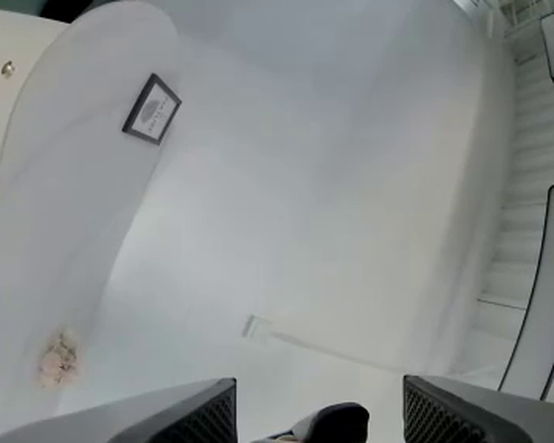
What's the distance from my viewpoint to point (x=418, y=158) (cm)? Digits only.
100.3
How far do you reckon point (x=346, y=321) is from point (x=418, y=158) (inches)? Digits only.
33.2
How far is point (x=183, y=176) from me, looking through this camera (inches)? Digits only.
35.7
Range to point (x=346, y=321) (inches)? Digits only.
35.5
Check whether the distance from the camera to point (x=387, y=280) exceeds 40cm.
yes
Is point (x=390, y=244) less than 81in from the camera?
yes
